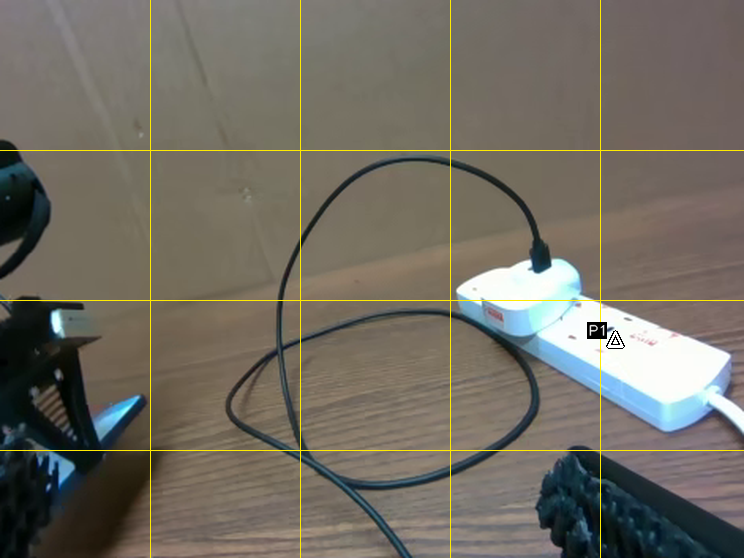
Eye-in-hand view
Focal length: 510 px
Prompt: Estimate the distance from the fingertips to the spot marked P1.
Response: about 317 millimeters

